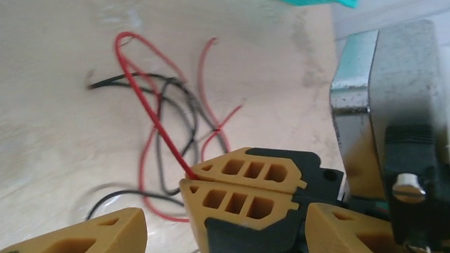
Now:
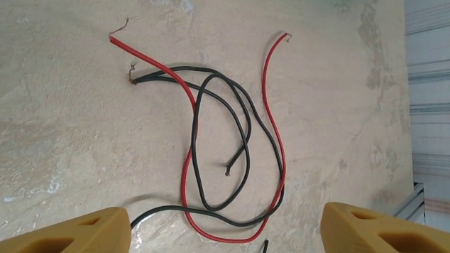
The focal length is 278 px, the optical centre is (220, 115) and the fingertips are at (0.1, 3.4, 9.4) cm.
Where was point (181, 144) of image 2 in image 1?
[138, 139]
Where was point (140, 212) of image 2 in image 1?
[101, 198]
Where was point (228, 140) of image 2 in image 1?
[177, 135]
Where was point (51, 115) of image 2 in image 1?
[20, 117]
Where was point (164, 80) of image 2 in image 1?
[117, 85]
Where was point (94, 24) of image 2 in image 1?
[53, 41]
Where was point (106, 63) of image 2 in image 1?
[66, 73]
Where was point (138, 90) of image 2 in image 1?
[96, 94]
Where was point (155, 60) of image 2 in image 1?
[108, 68]
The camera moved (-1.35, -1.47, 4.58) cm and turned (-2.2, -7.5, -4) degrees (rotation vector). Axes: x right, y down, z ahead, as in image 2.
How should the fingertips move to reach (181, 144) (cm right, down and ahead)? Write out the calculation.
In image 1: (138, 139)
Lens distortion: small
Corrected for the turn = (138, 139) rotated by (2.2, 7.5, 4) degrees = (175, 123)
Shift in y = 123 - 144 = -21 px
Pixels from centre = 123 - 115 = 8 px
Depth = (focal length · move down - pixels from centre · move ahead) / shift = (278 · (-1.47) - 8 · 4.58) / (-21) = (-408.66 - 36.64) / (-21) = -445.3 / (-21) = 21.2 cm
Right of the camera = (x - centre x) · depth / focal length = (181 - 220) · 21.2 / 278 = -3.0 cm
Down from the camera = (y - centre y) · depth / focal length = (144 - 115) · 21.2 / 278 = 2.2 cm
From the fingertips = (right, down, depth) - fingertips = (-3.0, 2.2, 21.2) - (0.1, 3.4, 9.4) = (-3.1, -1.2, 11.8) cm
Is that point where the fingertips would close? no
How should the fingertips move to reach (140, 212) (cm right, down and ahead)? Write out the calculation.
In image 1: (101, 198)
Lens distortion: small
Corrected for the turn = (101, 198) rotated by (2.2, 7.5, 4) degrees = (138, 176)
Shift in y = 176 - 212 = -36 px
Pixels from centre = 176 - 115 = 61 px
Depth = (focal length · move down - pixels from centre · move ahead) / shift = (278 · (-1.47) - 61 · 4.58) / (-36) = (-408.66 - 279.38) / (-36) = -688.04 / (-36) = 19.1 cm
Right of the camera = (x - centre x) · depth / focal length = (140 - 220) · 19.1 / 278 = -5.5 cm
Down from the camera = (y - centre y) · depth / focal length = (212 - 115) · 19.1 / 278 = 6.7 cm
From the fingertips = (right, down, depth) - fingertips = (-5.5, 6.7, 19.1) - (0.1, 3.4, 9.4) = (-5.6, 3.3, 9.7) cm
Is that point where the fingertips would close? no
